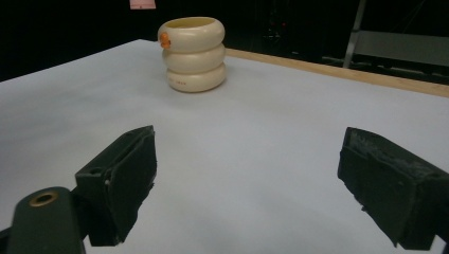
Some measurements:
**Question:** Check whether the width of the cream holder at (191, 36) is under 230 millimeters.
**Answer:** yes

